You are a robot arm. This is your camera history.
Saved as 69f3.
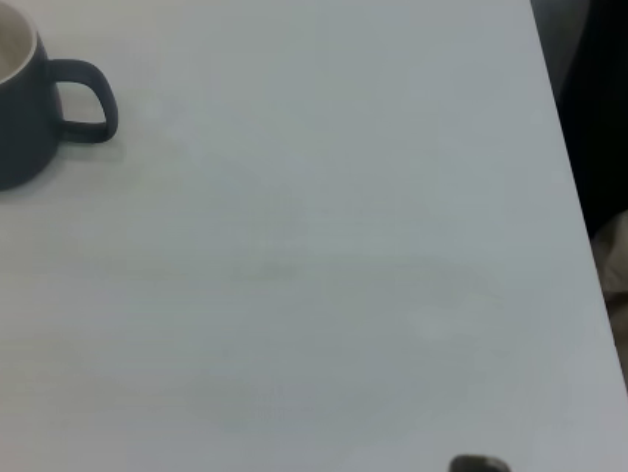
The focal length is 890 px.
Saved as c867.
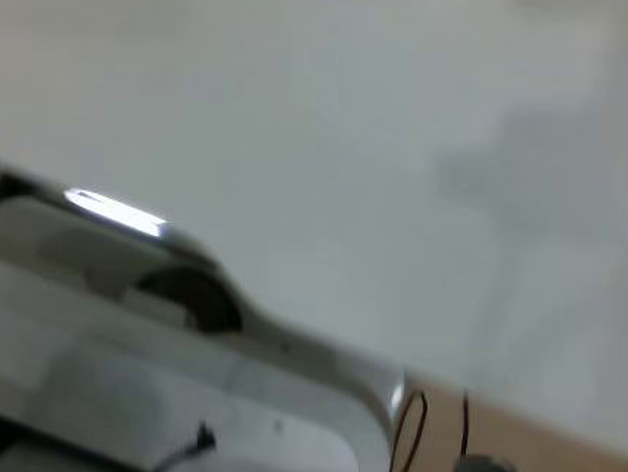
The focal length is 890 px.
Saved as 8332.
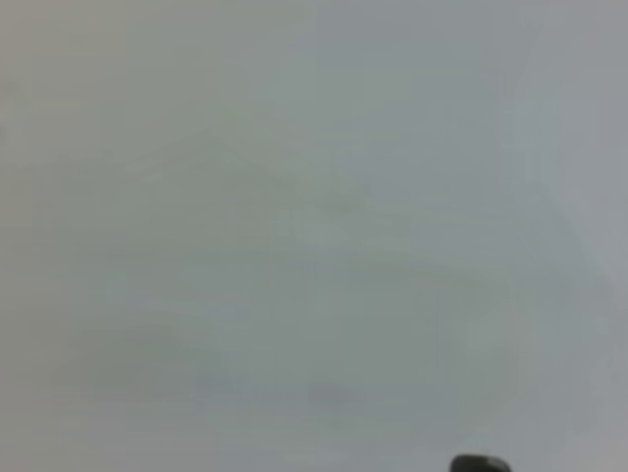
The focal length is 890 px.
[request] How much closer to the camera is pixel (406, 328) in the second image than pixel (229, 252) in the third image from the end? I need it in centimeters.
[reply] 9.5 cm.
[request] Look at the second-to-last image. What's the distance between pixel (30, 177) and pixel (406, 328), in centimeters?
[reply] 21.4 cm.
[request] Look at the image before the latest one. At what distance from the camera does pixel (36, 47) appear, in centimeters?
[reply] 45.7 cm.
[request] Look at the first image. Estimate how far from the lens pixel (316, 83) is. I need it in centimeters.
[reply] 64.4 cm.
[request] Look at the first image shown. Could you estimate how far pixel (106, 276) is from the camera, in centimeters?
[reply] 53.6 cm.
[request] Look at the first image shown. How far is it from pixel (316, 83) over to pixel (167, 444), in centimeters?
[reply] 28.5 cm.
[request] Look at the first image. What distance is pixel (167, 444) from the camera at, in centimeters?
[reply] 48.6 cm.
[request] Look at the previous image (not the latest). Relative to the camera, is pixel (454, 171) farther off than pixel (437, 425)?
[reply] No.
